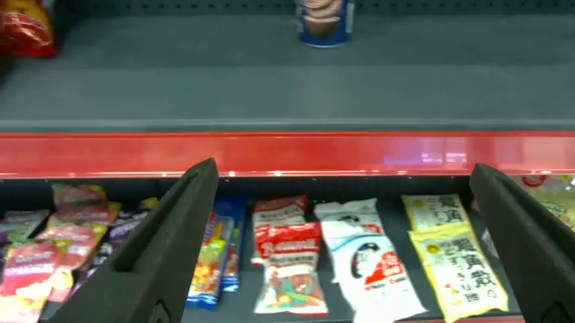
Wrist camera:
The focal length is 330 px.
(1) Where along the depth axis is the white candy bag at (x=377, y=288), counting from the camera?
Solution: About 55.1 cm
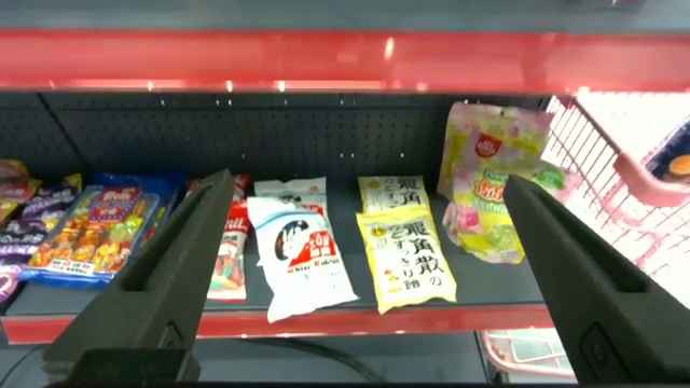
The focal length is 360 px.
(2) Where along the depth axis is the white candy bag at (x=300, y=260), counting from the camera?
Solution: About 52.4 cm
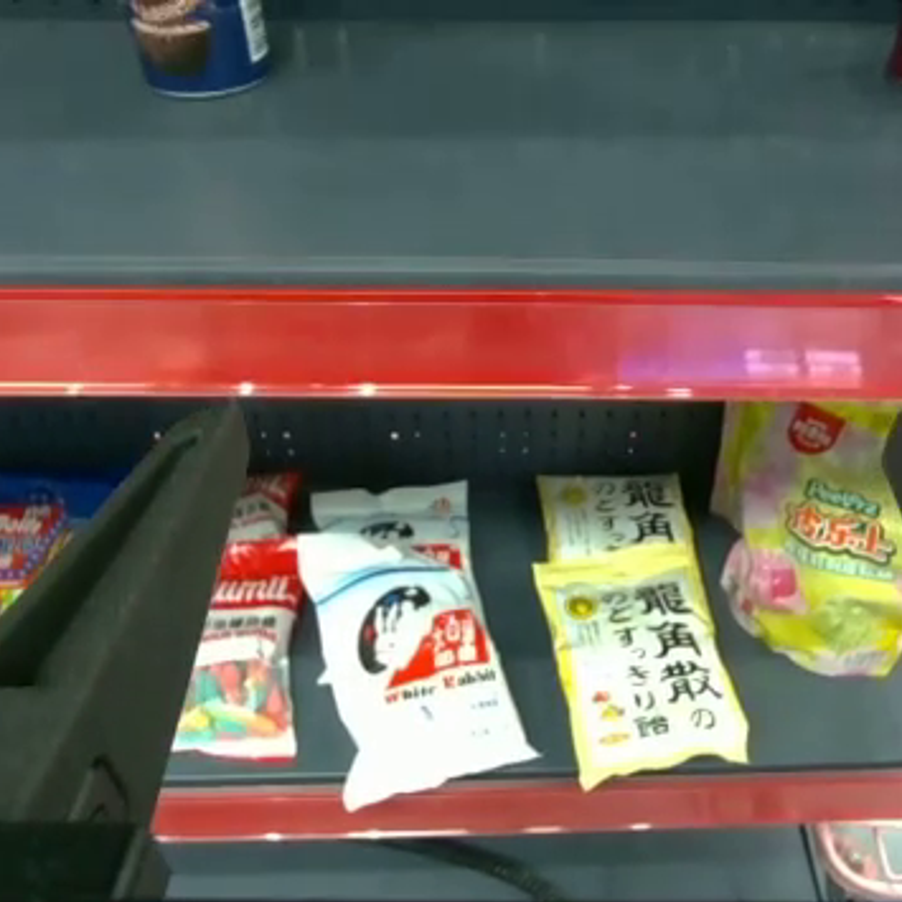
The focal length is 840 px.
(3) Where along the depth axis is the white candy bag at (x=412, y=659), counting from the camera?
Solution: About 57.9 cm
